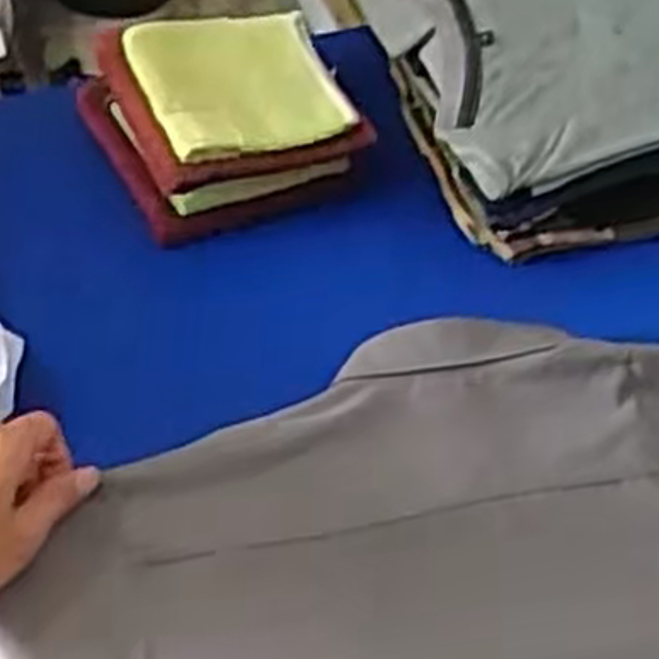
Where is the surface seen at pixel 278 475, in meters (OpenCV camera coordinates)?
(-0.027, 0.078, 0.657)

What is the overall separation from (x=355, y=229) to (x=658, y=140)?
205 mm

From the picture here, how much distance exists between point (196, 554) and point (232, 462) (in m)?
0.057

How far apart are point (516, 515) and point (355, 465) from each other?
91 millimetres

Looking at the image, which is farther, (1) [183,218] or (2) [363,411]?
(1) [183,218]

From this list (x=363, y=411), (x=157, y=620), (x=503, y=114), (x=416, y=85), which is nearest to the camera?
(x=157, y=620)

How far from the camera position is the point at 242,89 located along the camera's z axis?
0.833 metres

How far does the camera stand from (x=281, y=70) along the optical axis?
0.834 meters

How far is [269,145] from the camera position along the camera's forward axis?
0.810 meters

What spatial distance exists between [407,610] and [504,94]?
1.153 ft

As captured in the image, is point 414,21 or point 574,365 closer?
point 574,365

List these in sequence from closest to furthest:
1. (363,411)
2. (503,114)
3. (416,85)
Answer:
(363,411), (503,114), (416,85)

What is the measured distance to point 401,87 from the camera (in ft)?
2.980

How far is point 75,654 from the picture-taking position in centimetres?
58.4

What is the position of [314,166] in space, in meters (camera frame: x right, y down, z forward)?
(-0.010, -0.107, 0.824)

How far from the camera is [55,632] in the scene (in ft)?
1.938

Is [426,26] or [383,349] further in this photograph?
[426,26]

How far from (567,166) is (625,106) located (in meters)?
0.060

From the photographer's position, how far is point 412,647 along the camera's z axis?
1.950 ft

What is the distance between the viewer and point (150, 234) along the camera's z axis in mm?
822

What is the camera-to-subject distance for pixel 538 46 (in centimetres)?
80.8

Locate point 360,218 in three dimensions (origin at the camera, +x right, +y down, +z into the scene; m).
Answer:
(0.021, -0.074, 0.838)

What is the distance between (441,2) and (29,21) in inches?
63.45
